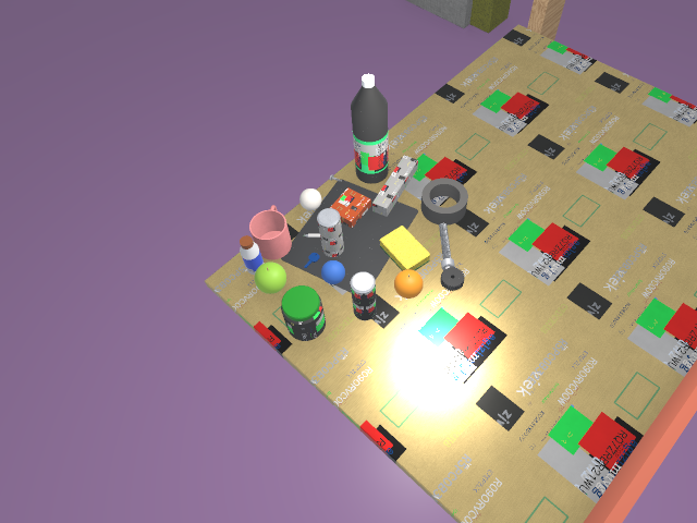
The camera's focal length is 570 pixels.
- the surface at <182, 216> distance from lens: 232 cm.
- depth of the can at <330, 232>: 130 cm.
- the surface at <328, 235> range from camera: 131 cm.
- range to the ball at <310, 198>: 143 cm.
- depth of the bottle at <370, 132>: 136 cm.
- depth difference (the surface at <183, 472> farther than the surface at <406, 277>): 49 cm.
